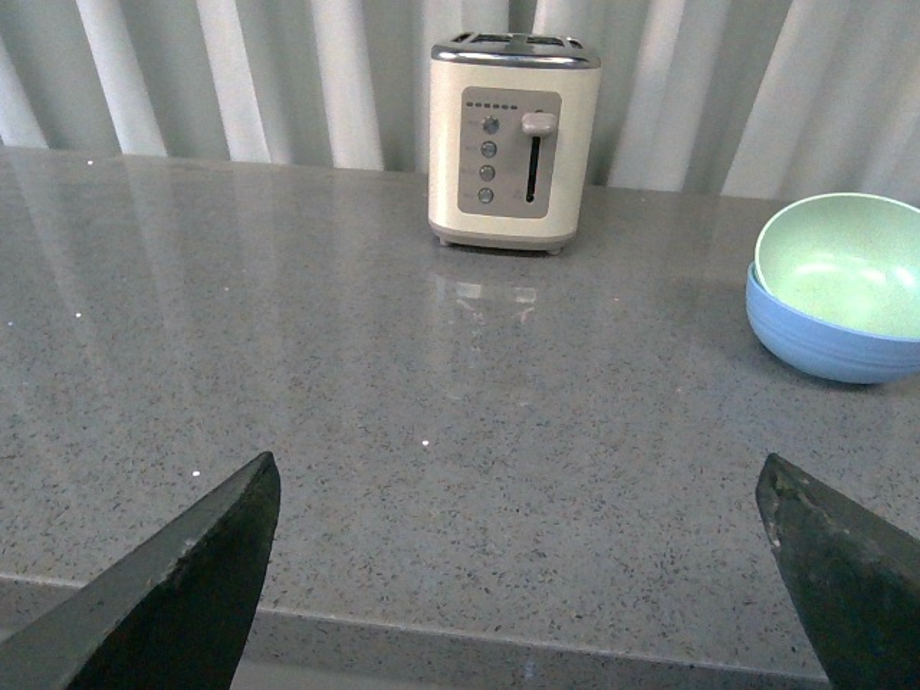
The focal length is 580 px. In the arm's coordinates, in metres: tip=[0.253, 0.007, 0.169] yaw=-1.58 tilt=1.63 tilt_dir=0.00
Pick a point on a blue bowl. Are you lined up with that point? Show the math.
Blue bowl: at (822, 348)
Spot straight below the gripper: below the image
Gap right in the image ≈ 0.232 m
Gap up in the image ≈ 0.252 m
Image right, in the arm's axes = (cos(yaw), sin(yaw)) = (cos(-1.58), sin(-1.58)) = (-0.009, -1.000)
Image up, in the arm's axes = (-sin(yaw), cos(yaw)) = (1.000, -0.009)
Move = gap right × image right + gap up × image up = 0.232 × (-0.009, -1.000) + 0.252 × (1.000, -0.009) = (0.250, -0.234) m
Target = tip + move = (0.253, 0.007) + (0.250, -0.234) = (0.503, -0.227) m
Length of the move = √(0.250² + (-0.234)²) = 0.342 m
Lined up (within 0.02 m)? 0.342 ≥ 0.02, so no
